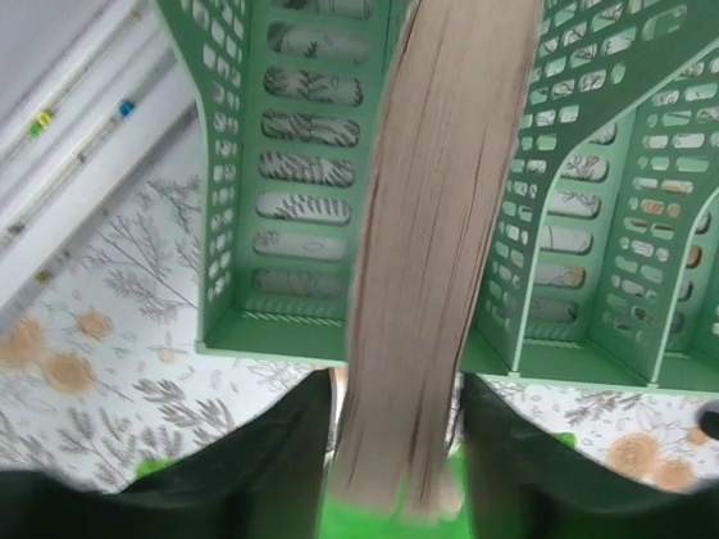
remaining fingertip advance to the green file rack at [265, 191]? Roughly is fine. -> I'd say 19 centimeters.
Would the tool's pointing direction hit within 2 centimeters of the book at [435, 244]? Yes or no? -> no
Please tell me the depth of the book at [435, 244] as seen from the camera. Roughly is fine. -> 12 centimeters from the camera.
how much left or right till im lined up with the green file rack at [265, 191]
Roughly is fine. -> Roughly 8 centimeters left.
